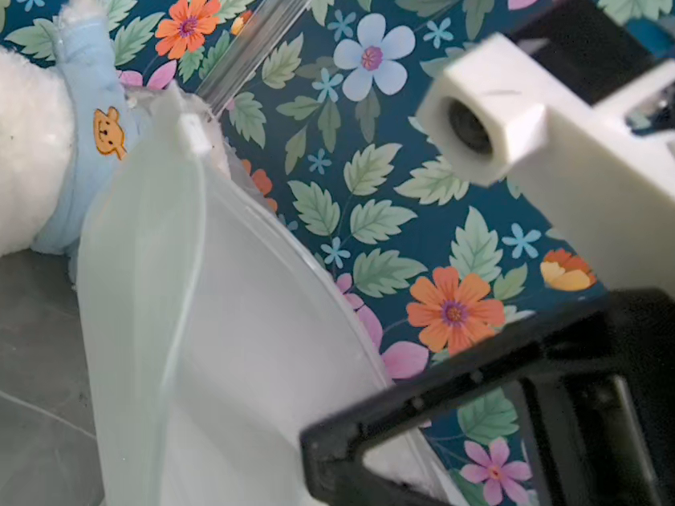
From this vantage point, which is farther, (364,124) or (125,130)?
(364,124)

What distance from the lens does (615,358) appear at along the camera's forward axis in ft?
0.470

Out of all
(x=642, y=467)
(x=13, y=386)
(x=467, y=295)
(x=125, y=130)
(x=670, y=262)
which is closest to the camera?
(x=642, y=467)

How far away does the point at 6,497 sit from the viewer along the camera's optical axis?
0.806 ft

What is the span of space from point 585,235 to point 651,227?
1.8 centimetres

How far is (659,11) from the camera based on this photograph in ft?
1.768

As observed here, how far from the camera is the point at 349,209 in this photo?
672 millimetres

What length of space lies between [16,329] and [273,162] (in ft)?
1.473

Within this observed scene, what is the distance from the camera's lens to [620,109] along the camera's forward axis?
0.165m

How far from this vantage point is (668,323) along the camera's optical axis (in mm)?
150

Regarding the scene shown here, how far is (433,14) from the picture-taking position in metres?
0.596

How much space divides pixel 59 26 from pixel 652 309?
0.350 m

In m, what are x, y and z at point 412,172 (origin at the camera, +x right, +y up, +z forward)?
(0.071, 0.083, 0.636)

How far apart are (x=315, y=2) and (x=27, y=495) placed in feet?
1.858

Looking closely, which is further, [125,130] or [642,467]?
[125,130]

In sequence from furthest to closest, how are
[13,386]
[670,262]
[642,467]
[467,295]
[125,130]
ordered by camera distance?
[467,295]
[125,130]
[13,386]
[670,262]
[642,467]

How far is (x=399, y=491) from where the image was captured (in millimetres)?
147

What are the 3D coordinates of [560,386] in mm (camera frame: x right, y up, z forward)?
(46, -27, 151)

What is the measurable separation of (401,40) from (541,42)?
0.472 meters

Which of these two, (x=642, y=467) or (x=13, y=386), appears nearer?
(x=642, y=467)

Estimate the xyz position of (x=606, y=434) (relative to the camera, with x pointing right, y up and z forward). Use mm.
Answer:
(52, -34, 146)

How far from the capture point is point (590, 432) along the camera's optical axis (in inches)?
5.81
